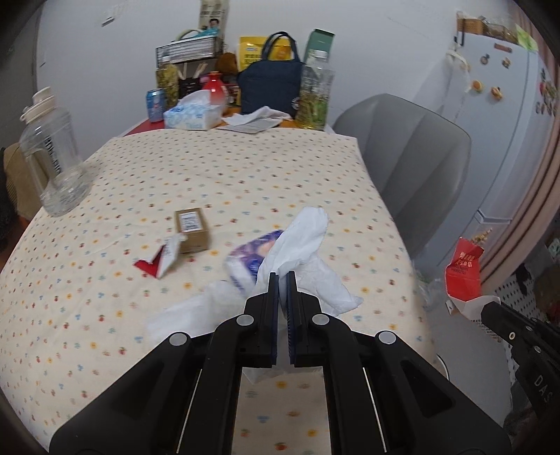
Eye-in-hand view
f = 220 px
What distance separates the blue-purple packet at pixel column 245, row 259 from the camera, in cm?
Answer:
19.3 cm.
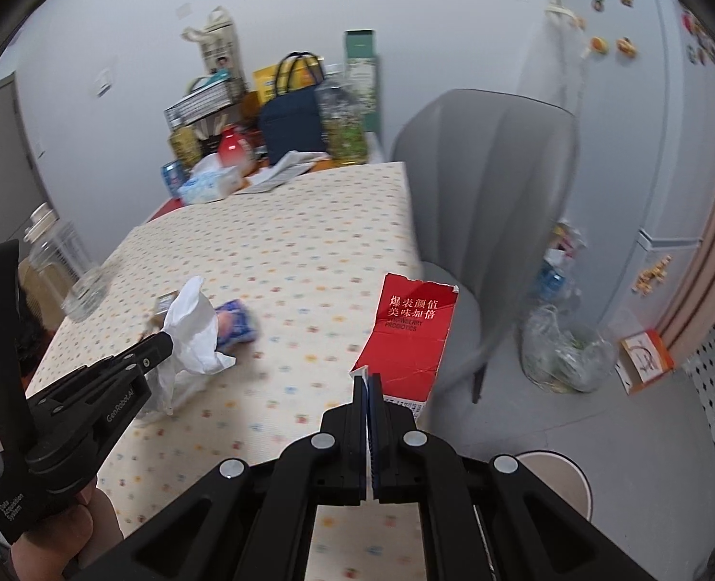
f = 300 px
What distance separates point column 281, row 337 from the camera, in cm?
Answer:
26.7 cm.
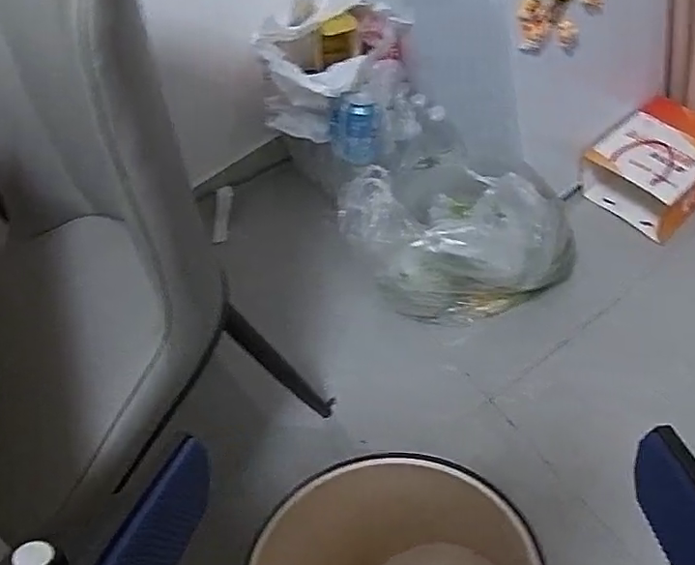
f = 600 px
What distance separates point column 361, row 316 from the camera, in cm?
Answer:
110.2 cm.
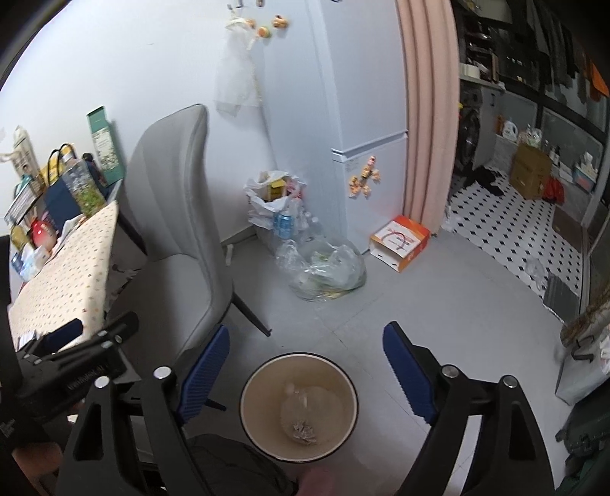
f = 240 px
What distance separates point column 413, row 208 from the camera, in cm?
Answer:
115.1 cm.
